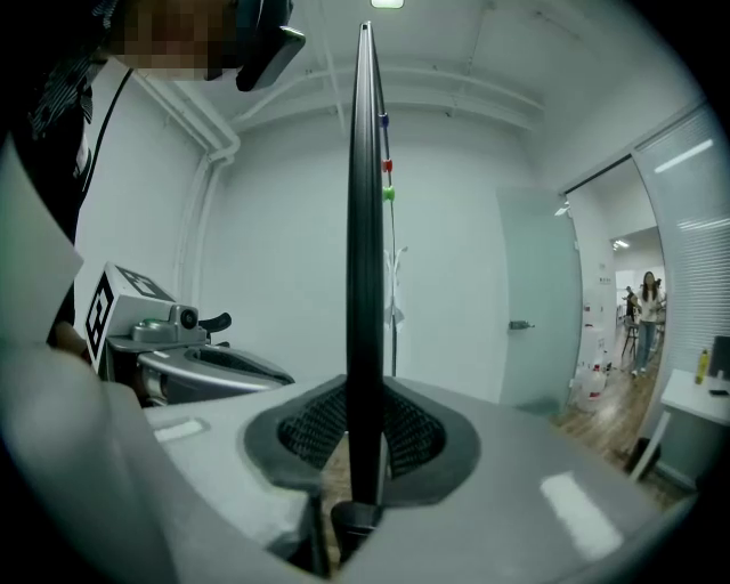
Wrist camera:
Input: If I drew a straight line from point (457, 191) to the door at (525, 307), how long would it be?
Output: 127 cm.
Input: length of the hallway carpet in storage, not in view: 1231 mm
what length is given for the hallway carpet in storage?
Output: it's given as 1231 mm.
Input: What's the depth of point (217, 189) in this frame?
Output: 142 cm.
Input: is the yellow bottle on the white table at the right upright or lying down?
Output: it's standing upright.
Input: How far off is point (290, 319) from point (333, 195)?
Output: 120 cm.
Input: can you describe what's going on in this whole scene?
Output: it's a fisheye view of a white room with pipes along the ceiling, with a dark upright piece and grey gripper parts close to the camera. someone in dark clothes is at the left near a similar device with black and white square markers on it. on the right, a doorway looks out to a wood-floored area where a person with long hair is standing.
